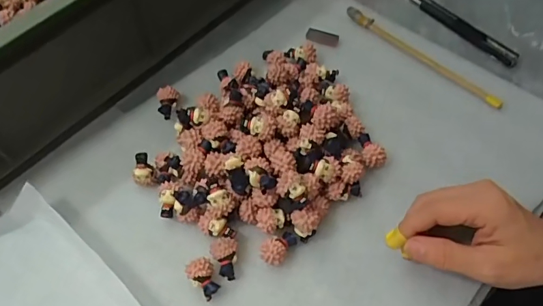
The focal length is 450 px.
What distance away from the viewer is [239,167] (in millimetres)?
340

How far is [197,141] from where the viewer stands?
0.38 meters

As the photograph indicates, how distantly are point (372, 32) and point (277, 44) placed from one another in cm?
10.0

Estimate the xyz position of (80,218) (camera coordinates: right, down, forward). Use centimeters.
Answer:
(-16.1, 5.5, 37.8)

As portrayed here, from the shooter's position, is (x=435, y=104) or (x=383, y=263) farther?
(x=435, y=104)

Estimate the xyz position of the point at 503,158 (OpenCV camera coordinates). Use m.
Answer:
(0.205, 0.005, 0.395)

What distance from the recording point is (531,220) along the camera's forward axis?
11.77 inches

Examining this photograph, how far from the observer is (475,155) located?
15.75 inches

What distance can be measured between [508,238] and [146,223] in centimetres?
26.8

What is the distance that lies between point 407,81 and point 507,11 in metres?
0.15

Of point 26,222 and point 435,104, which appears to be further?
point 435,104

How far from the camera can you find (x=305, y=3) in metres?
0.50

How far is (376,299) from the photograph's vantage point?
1.065 ft

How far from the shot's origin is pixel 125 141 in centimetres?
41.7

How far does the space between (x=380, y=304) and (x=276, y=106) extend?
0.17m

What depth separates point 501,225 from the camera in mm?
293

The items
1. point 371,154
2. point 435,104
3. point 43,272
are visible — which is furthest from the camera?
point 435,104

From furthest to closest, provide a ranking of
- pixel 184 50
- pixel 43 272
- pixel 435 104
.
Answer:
pixel 184 50
pixel 435 104
pixel 43 272

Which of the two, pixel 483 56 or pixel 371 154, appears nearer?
pixel 371 154

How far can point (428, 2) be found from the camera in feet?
1.62

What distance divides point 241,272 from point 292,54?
0.22m

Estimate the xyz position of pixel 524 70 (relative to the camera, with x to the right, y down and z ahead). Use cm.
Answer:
(24.6, -8.0, 43.4)

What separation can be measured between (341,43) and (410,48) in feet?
0.23
